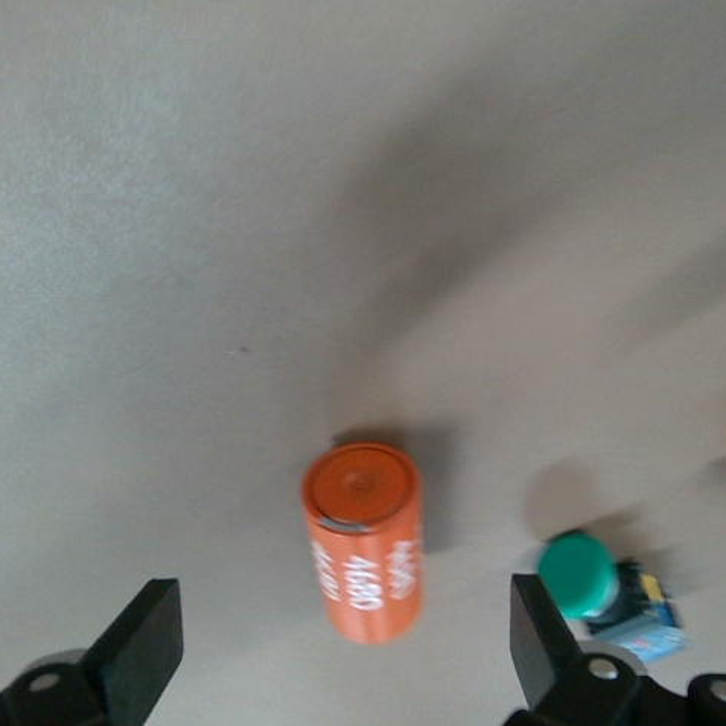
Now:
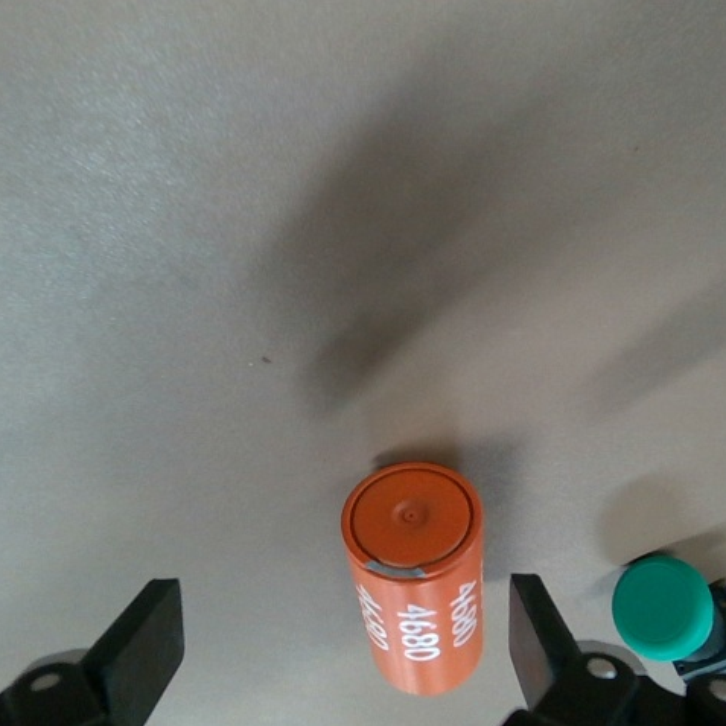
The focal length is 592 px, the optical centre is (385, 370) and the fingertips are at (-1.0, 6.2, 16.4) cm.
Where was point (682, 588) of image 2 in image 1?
[590, 559]
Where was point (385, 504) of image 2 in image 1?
[340, 474]
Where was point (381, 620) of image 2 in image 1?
[332, 571]
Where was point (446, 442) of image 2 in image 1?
[394, 424]
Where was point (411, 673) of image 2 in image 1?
[358, 622]
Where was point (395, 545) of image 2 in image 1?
[345, 506]
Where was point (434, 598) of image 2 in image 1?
[375, 552]
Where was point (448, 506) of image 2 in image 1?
[389, 476]
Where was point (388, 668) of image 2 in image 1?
[339, 619]
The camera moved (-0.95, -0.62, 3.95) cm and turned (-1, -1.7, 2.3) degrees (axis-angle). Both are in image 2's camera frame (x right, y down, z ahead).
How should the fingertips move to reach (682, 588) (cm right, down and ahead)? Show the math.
Match in image 1: (590, 559)
Lens distortion: small
Corrected for the turn = (590, 559) rotated by (1, 1.7, -2.3) degrees = (616, 541)
Parallax in x = 616 - 682 = -66 px
Pixels from centre = 616 - 385 = 231 px
Depth = (focal length · move right - pixels from centre · move ahead) / parallax = (592 · (-0.95) - 231 · 3.95) / (-66) = (-562.4 - 912.45) / (-66) = -1474.85 / (-66) = 22.3 cm
Right of the camera = (x - centre x) · depth / focal length = (682 - 385) · 22.3 / 592 = 11.2 cm
Down from the camera = (y - centre y) · depth / focal length = (588 - 370) · 22.3 / 592 = 8.2 cm
From the fingertips = (right, down, depth) - fingertips = (11.2, 8.2, 22.3) - (-1.0, 6.2, 16.4) = (12.2, 2.0, 5.9) cm
Is that point where the fingertips would close? no
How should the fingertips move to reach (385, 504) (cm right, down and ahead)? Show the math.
Match in image 1: (340, 474)
Lens distortion: small
Corrected for the turn = (340, 474) rotated by (1, 1.7, -2.3) degrees = (362, 465)
Parallax in y = 465 - 504 = -39 px
Pixels from centre = 465 - 370 = 95 px
Depth = (focal length · move down - pixels from centre · move ahead) / parallax = (592 · (-0.62) - 95 · 3.95) / (-39) = (-367.04 - 375.25) / (-39) = -742.29 / (-39) = 19.0 cm
Right of the camera = (x - centre x) · depth / focal length = (385 - 385) · 19.0 / 592 = 0.0 cm
Down from the camera = (y - centre y) · depth / focal length = (504 - 370) · 19.0 / 592 = 4.3 cm
From the fingertips = (right, down, depth) - fingertips = (0.0, 4.3, 19.0) - (-1.0, 6.2, 16.4) = (1.0, -1.9, 2.6) cm
Is that point where the fingertips would close? no
